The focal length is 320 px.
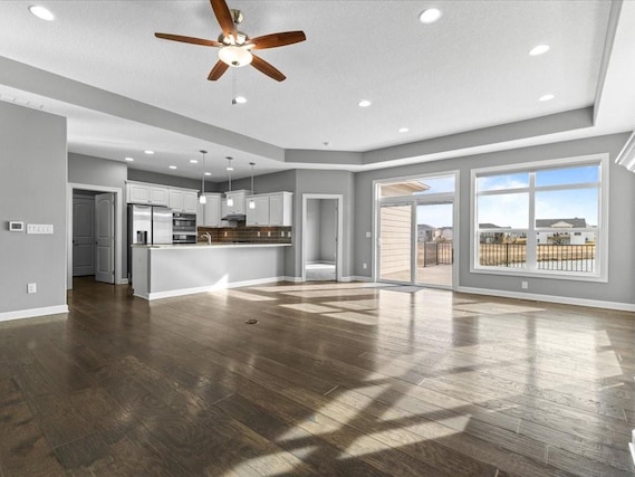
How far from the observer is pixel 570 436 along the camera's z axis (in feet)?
6.13

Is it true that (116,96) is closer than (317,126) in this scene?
Yes

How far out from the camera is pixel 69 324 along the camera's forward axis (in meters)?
3.79

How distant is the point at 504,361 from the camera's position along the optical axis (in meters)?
2.96

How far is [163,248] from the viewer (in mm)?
5452

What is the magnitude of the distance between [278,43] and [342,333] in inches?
116

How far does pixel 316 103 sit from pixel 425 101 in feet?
5.13

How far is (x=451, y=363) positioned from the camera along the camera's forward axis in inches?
113

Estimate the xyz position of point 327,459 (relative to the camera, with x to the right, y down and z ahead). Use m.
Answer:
(0.05, 1.10, 1.60)

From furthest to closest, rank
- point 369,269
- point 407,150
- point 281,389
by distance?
point 369,269 > point 407,150 > point 281,389

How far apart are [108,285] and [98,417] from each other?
239 inches

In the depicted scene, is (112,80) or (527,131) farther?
(527,131)

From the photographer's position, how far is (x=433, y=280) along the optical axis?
7237mm

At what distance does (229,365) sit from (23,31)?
3.67 meters

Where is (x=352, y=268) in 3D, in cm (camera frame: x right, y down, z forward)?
(87, 77, 822)

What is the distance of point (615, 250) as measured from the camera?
519cm

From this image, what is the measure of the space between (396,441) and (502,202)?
18.8 ft

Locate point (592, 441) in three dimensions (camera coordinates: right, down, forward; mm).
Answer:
(1493, 1109, 1821)

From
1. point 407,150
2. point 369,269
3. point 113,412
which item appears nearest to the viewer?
point 113,412

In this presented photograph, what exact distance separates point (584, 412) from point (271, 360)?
7.31 feet

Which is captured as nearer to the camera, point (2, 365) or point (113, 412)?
point (113, 412)

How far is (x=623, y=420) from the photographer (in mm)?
2045

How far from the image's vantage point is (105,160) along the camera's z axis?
6.83 metres
